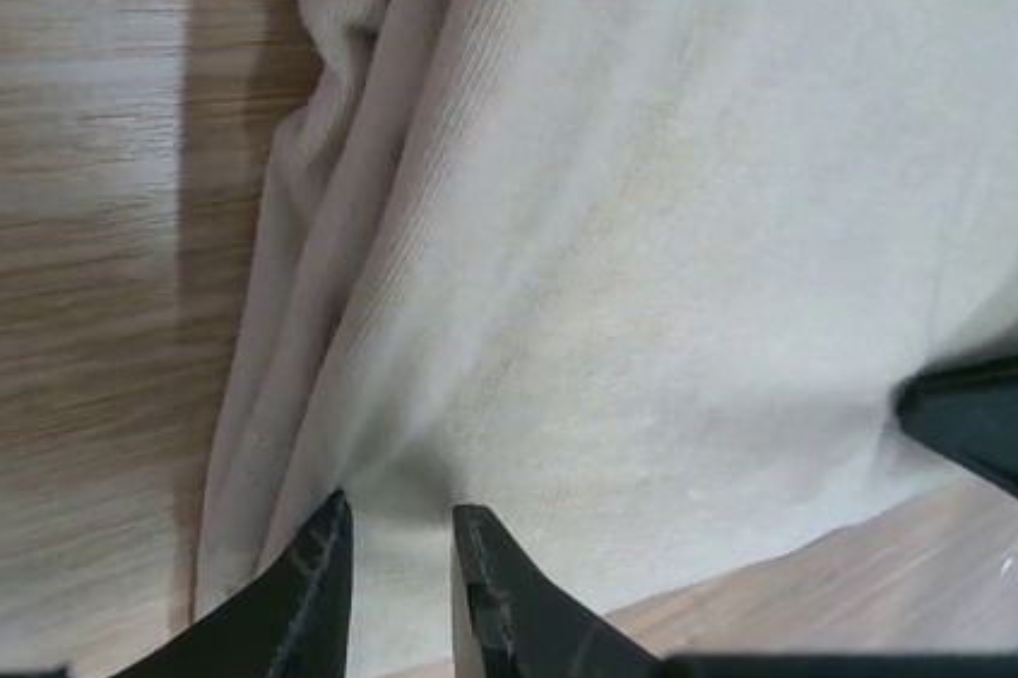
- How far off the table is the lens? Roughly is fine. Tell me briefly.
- It's 10 cm up.
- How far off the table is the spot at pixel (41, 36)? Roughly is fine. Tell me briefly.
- It's 0 cm up.
